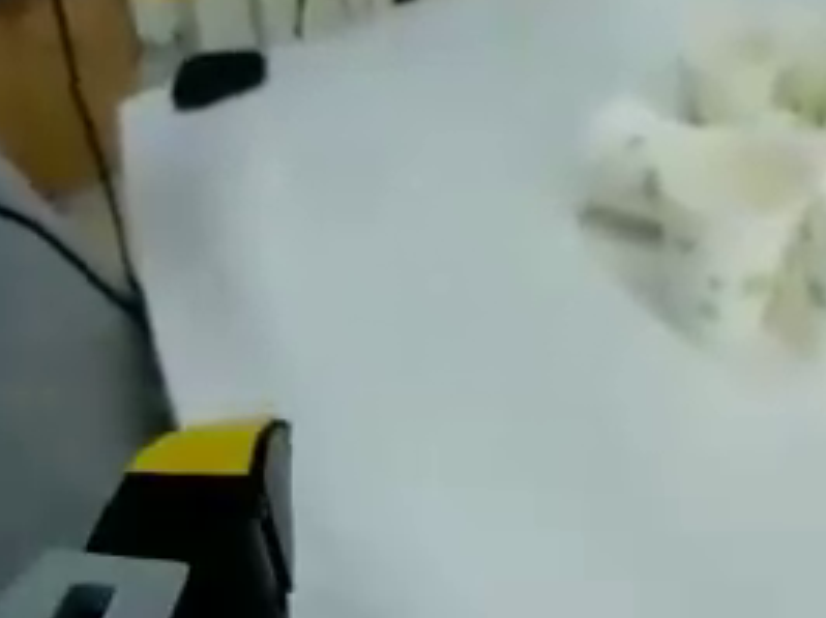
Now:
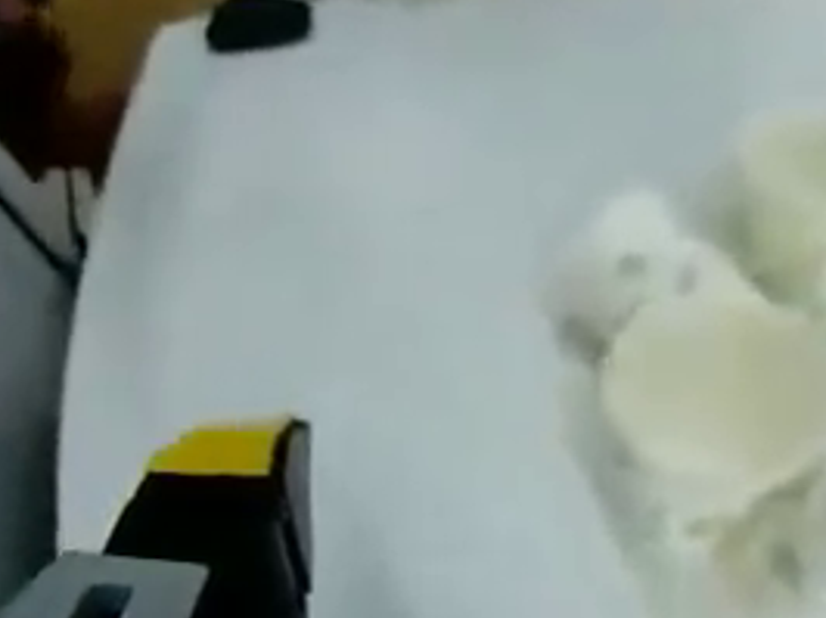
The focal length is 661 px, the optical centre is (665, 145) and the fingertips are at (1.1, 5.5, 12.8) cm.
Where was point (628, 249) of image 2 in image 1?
[631, 132]
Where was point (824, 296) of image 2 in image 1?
[771, 132]
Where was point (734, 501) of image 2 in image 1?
[770, 257]
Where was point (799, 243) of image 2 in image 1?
[738, 108]
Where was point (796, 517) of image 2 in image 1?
[811, 250]
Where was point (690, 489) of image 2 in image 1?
[738, 242]
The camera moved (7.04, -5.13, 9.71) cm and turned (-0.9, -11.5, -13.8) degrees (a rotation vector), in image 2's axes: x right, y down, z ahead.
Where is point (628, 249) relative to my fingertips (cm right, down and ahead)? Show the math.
Same point in image 1: (631, 132)
Lens distortion: small
Corrected for the turn = (631, 132) rotated by (0.9, 11.5, 13.8) degrees = (769, 130)
Disparity in x = 769 - 628 = 141 px
Pixels from centre = 769 - 665 = 104 px
Depth = (focal length · move right - pixels from centre · move ahead) / disparity = (661 · 7.04 - 104 · 9.71) / 141 = (4653.44 - 1009.84) / 141 = 3643.6 / 141 = 25.8 cm
Right of the camera = (x - centre x) · depth / focal length = (628 - 665) · 25.8 / 661 = -1.4 cm
Down from the camera = (y - centre y) · depth / focal length = (249 - 145) · 25.8 / 661 = 4.1 cm
From the fingertips = (right, down, depth) - fingertips = (-1.4, 4.1, 25.8) - (1.1, 5.5, 12.8) = (-2.5, -1.4, 13.0) cm
If I closed now, would that point be between the fingertips? no
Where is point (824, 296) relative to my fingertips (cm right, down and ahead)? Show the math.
Same point in image 1: (771, 132)
Lens distortion: small
Corrected for the turn = (771, 132) rotated by (0.9, 11.5, 13.8) degrees = (914, 164)
Disparity in y = 164 - 296 = -132 px
Pixels from centre = 164 - 145 = 19 px
Depth = (focal length · move down - pixels from centre · move ahead) / disparity = (661 · (-5.13) - 19 · 9.71) / (-132) = (-3390.93 - 184.49) / (-132) = -3575.42 / (-132) = 27.1 cm
Right of the camera ≈ 6.7 cm
Down from the camera ≈ 6.4 cm
From the fingertips = (right, down, depth) - fingertips = (6.7, 6.4, 27.1) - (1.1, 5.5, 12.8) = (5.6, 0.9, 14.3) cm
If I closed now, would that point be between the fingertips? no
